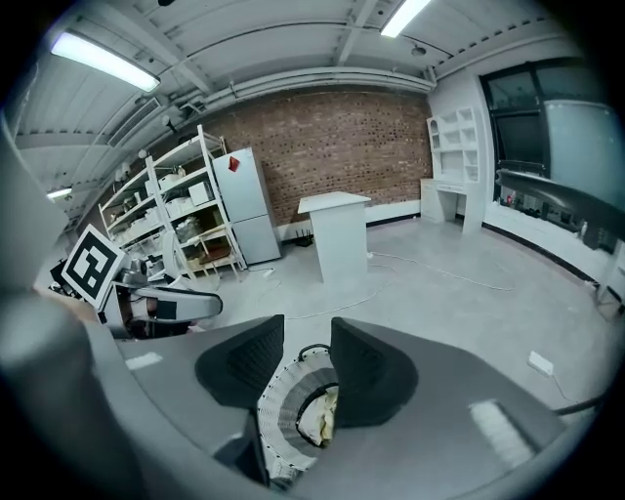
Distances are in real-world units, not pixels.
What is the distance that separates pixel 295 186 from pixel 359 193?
1079 millimetres

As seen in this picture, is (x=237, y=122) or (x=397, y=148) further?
(x=397, y=148)

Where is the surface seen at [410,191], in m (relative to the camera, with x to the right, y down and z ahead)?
(1.889, -1.006, 2.366)

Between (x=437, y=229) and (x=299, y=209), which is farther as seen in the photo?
(x=437, y=229)

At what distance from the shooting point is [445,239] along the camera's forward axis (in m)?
1.573

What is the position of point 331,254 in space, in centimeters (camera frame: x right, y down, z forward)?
(18.7, 8.0, 127.6)

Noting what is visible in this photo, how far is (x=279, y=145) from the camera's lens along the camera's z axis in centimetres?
195.3

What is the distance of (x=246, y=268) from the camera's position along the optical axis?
1972 millimetres

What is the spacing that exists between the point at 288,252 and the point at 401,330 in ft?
5.810

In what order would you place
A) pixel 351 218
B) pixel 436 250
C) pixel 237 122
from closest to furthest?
pixel 351 218 < pixel 436 250 < pixel 237 122

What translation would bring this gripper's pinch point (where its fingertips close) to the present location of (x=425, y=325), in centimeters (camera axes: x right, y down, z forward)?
(75.0, 46.7, 63.1)

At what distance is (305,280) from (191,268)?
1.771 meters

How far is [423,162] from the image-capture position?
215.0cm

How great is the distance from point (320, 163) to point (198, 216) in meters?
2.070

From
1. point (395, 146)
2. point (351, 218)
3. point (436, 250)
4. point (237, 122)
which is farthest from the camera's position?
point (395, 146)

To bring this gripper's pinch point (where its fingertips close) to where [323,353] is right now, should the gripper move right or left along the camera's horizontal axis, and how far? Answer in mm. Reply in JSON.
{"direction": "right", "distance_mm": 53}

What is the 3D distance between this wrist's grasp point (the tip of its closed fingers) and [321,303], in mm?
1148

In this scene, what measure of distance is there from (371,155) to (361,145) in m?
0.228

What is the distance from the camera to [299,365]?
440mm

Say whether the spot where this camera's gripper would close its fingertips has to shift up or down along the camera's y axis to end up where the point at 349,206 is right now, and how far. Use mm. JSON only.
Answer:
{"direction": "up", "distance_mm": 360}

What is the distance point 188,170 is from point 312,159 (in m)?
2.018

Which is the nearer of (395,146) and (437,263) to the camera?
(437,263)

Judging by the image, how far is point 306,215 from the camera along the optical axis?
241.1 cm

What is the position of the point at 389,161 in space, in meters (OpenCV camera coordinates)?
(1.351, -1.434, 2.143)

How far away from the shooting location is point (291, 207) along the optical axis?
2.344 m

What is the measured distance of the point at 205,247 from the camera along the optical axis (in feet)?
5.468

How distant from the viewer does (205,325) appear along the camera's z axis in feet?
3.579
